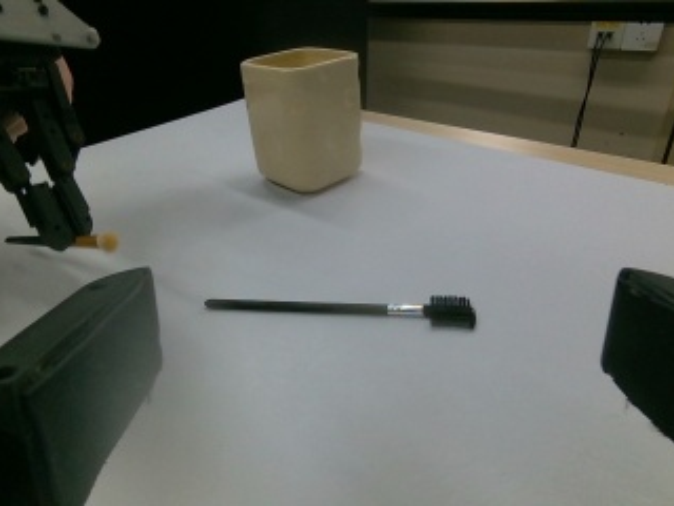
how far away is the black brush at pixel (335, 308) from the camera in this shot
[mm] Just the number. 276
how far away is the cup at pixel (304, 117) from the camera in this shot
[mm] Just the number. 372
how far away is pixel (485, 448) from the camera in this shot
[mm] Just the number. 193
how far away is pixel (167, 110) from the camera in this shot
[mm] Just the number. 928
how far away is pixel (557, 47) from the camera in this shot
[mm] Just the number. 1334
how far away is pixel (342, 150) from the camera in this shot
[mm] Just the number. 410
